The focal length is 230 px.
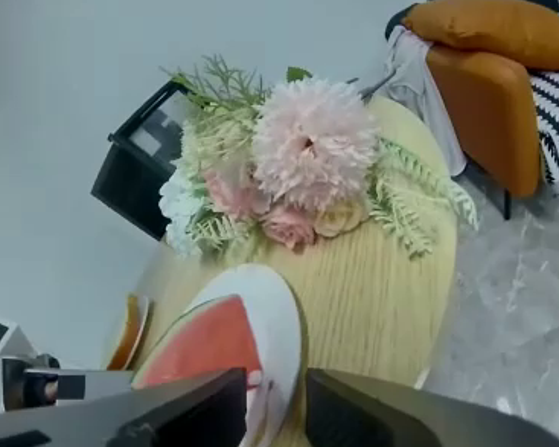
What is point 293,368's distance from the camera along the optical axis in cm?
10.1

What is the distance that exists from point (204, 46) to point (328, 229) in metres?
1.07

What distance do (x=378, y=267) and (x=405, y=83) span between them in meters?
0.83

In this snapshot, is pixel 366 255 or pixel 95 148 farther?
pixel 95 148

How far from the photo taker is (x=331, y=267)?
0.436 feet

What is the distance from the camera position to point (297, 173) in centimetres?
10.3

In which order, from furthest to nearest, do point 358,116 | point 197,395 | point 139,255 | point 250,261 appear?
point 139,255 > point 250,261 > point 358,116 > point 197,395

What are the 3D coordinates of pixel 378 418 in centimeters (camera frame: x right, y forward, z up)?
(3.0, 5.1, -5.7)

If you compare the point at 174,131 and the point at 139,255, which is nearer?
the point at 174,131

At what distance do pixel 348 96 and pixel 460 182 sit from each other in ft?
3.40

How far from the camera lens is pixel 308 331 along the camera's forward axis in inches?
4.58

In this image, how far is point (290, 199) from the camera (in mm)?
117

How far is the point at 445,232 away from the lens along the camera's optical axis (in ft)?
0.30

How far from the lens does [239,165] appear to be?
121mm

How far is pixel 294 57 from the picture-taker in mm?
871

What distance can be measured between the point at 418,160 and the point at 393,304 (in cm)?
7.6

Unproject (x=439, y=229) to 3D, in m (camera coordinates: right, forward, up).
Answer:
(0.073, 0.094, -0.001)
